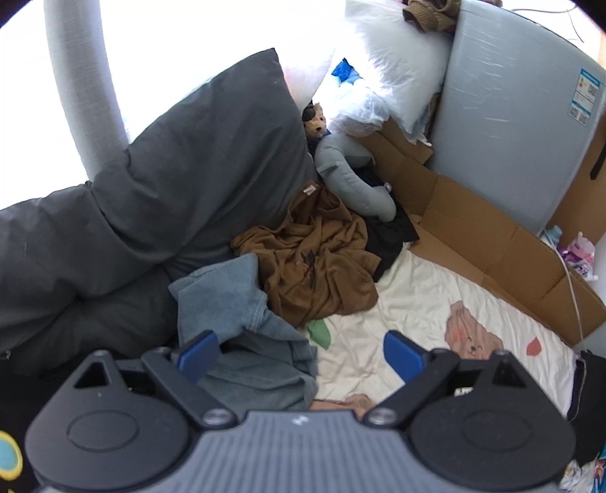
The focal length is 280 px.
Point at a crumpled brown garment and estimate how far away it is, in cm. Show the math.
Position in the image: (322, 261)
Edges: (285, 214), (349, 314)
Apparent size = sqrt((349 - 285)**2 + (314 - 214)**2) = 119 px
Actual size ~ 27.6 cm
Distance = focal length * actual size / apparent size = 280 * 27.6 / 119 = 64.9 cm
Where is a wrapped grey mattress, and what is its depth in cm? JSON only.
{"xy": [511, 125], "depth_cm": 51.1}
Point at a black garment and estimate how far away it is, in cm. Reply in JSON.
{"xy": [386, 243], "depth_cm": 69.7}
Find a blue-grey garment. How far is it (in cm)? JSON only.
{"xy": [242, 326], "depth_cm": 41.7}
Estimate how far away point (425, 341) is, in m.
0.619
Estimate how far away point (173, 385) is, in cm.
7.0
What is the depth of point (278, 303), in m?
0.516
